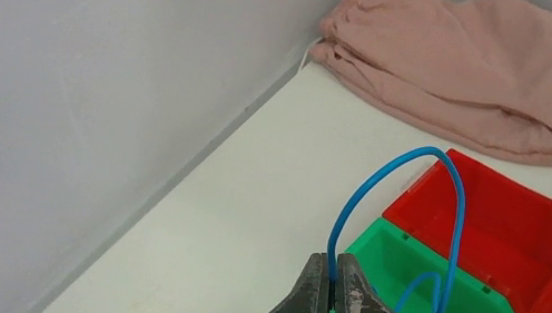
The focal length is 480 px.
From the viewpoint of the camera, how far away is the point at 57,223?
22.27 inches

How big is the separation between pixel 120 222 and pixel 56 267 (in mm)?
88

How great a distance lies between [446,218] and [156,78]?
0.381 metres

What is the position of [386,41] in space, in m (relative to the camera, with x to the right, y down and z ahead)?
(0.167, -0.171, 0.722)

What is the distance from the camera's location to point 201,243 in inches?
22.89

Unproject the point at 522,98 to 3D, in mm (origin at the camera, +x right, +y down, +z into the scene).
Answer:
(327, -78, 610)

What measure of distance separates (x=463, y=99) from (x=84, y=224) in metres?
0.506

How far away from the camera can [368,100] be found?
2.274ft

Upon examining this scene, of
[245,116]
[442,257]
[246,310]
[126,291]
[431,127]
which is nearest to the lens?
[442,257]

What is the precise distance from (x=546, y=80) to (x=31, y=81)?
61.5 cm

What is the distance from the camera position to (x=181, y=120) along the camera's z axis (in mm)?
664

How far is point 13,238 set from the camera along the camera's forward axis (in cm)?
53.2

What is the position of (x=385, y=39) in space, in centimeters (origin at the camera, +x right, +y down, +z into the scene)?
(16.6, -17.4, 72.5)

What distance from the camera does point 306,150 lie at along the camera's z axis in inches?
25.72

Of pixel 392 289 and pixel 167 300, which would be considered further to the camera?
pixel 167 300

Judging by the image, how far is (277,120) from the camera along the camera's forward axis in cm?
70.7

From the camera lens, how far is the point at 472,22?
2.456 ft

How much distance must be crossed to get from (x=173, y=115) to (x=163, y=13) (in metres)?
0.125

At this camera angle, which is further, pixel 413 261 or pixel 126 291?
pixel 126 291

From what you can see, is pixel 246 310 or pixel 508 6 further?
pixel 508 6

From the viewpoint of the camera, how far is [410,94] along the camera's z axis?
66.4cm

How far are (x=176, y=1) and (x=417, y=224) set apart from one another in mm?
376

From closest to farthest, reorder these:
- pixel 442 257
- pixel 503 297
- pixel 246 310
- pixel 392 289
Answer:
pixel 503 297 → pixel 442 257 → pixel 392 289 → pixel 246 310
